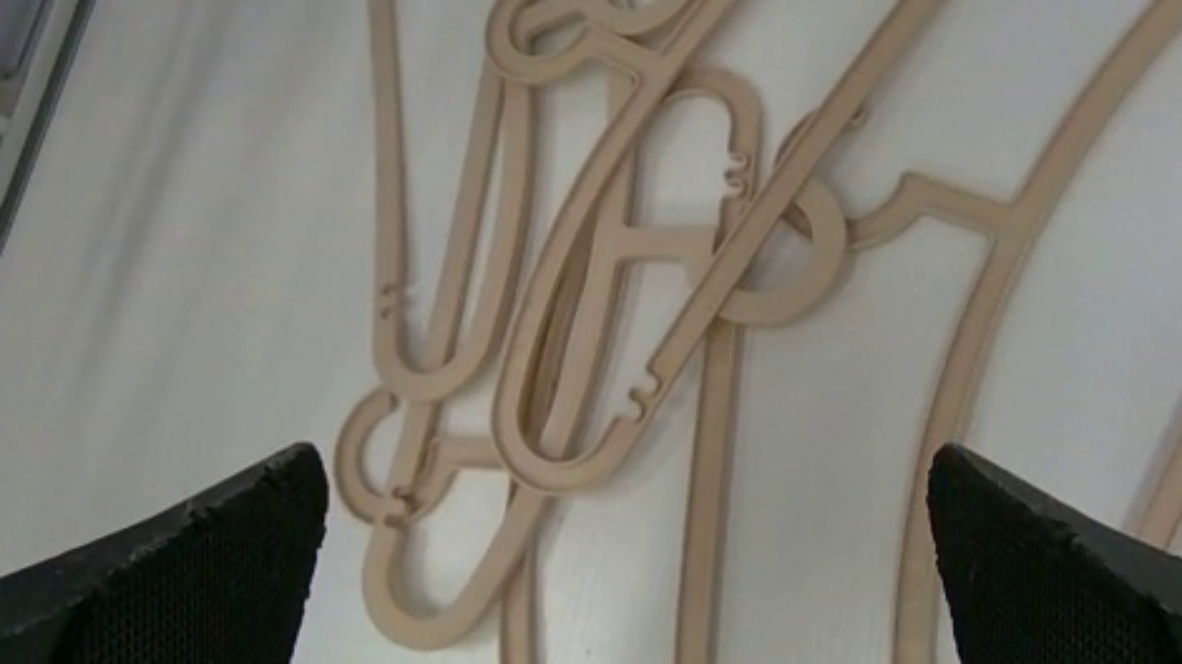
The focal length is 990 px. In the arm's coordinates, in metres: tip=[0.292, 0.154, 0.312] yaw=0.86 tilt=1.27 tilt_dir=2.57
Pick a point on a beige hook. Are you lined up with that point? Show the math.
Beige hook: pixel (655, 71)
Spot straight below the gripper: (911, 615)
Gap right in the picture ≈ -0.104 m
Gap up in the picture ≈ 0.277 m
Picture right, in the arm's axes = (cos(yaw), sin(yaw)) = (cos(0.86), sin(0.86)) = (0.652, 0.758)
Picture up, in the arm's axes = (-sin(yaw), cos(yaw)) = (-0.758, 0.652)
Move = gap right · picture right + gap up · picture up = -0.104 · (0.652, 0.758) + 0.277 · (-0.758, 0.652) = (-0.278, 0.102) m
New position = tip + move = (0.292, 0.154) + (-0.278, 0.102) = (0.014, 0.256) m
Distance to move = √((-0.278)² + 0.102²) = 0.296 m
Lined up (within 0.02 m)? 0.296 ≥ 0.02, so no
